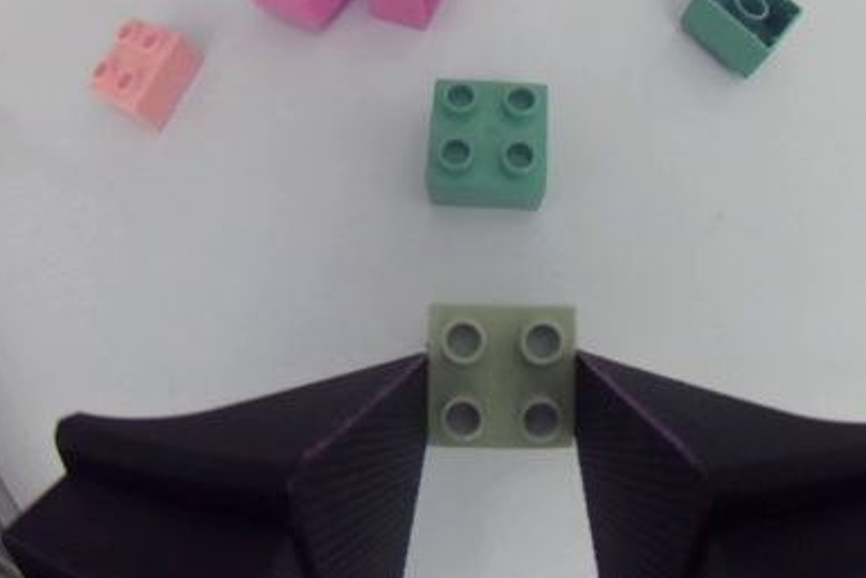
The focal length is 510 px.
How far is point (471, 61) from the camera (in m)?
0.159
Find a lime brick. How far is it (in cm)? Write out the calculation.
Location: (502, 367)
Edge pixels: (501, 306), (501, 446)
Size in pixels = 446 - 306 = 140 px
Physical size ≈ 2.9 cm
Depth = focal length * physical size / size in pixels = 510 * 2.9 / 140 = 10.6 cm
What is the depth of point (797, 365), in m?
0.142
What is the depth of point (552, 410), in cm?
9.8
